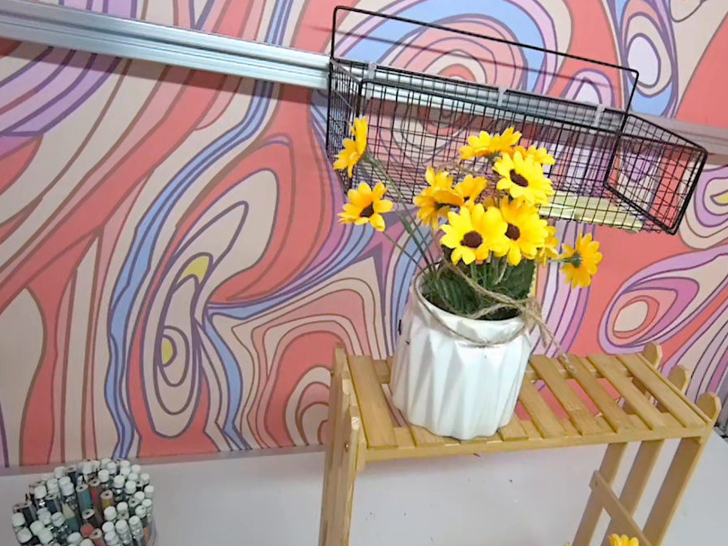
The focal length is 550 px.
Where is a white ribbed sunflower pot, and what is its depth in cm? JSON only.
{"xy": [461, 359], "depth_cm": 33.6}
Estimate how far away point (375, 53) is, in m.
0.594
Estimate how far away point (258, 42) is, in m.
0.552
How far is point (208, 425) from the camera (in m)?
0.718
